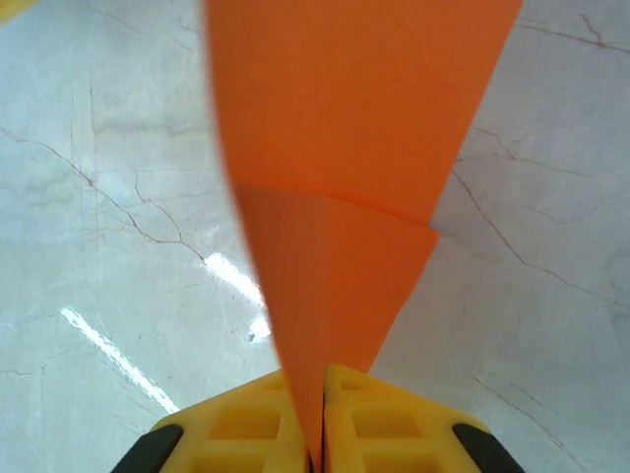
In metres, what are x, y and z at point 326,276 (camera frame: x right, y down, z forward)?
(0.004, 0.010, 0.103)

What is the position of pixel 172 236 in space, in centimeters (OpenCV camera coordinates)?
(-4.4, -0.1, 12.4)

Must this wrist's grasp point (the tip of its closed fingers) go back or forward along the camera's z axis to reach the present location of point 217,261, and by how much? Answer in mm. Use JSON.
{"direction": "forward", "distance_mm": 27}

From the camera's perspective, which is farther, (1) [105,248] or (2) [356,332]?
(1) [105,248]

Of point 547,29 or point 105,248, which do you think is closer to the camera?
point 547,29

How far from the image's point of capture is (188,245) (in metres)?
0.122

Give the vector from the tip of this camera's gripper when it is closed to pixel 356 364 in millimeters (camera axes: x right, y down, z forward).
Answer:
(11, 0, 13)

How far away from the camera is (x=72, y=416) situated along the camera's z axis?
0.145 m

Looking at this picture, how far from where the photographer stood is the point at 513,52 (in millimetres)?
90

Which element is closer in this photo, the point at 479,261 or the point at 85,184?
the point at 479,261

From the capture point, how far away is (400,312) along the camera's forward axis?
104 millimetres

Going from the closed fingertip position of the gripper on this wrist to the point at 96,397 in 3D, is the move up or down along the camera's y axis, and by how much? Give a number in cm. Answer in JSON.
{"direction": "down", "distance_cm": 2.3}

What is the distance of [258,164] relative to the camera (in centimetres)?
10.8

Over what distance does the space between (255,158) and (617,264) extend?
9.3 cm

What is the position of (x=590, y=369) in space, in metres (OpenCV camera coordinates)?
(0.067, 0.031, 0.092)

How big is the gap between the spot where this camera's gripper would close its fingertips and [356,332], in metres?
0.018

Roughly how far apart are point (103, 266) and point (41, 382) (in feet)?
0.191

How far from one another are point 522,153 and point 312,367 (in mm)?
70

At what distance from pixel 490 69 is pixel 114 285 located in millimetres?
131

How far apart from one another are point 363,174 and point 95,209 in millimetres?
94

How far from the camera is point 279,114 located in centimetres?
10.5

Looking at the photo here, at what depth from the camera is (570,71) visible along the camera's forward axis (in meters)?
0.087

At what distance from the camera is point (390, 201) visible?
3.90 inches

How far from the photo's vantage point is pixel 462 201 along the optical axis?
97mm

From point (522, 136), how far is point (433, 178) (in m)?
0.022
